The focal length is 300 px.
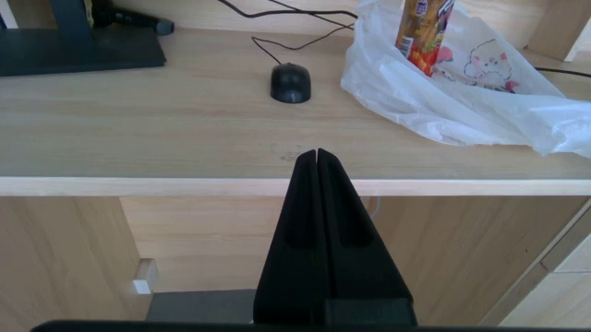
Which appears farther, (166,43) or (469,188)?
(166,43)

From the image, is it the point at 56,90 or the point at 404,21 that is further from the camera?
the point at 404,21

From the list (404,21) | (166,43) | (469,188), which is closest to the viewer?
(469,188)

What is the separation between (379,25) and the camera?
1.420 feet

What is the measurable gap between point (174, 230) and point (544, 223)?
0.894 metres

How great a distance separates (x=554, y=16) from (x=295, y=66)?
2.114ft

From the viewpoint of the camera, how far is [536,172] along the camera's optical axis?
0.935 ft

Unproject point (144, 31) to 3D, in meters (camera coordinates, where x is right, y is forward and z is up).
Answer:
(-0.260, 0.532, 0.252)

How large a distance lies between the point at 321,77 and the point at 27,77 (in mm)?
382

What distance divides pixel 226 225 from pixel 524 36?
0.918 meters

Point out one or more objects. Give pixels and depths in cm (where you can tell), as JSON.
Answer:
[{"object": "bag", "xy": [480, 88]}, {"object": "bottle", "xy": [420, 33], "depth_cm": 39.9}]

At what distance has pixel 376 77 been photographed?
0.344 metres

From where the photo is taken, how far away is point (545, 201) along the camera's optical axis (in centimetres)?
36.7

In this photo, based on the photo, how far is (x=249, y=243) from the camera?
3.327ft

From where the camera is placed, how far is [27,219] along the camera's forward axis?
0.528m

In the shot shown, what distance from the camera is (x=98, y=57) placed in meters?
0.421

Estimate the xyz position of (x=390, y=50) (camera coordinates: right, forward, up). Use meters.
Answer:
(0.120, 0.353, 0.146)

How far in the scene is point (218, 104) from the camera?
0.355 m
